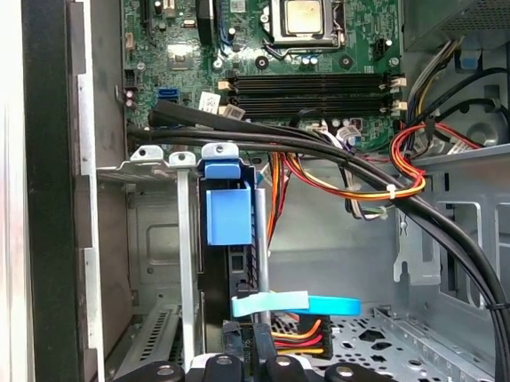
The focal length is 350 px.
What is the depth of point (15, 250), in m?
0.319
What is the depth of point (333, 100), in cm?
30.4
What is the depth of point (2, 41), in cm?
31.8
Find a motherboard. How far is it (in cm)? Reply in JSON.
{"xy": [267, 49], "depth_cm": 30.8}
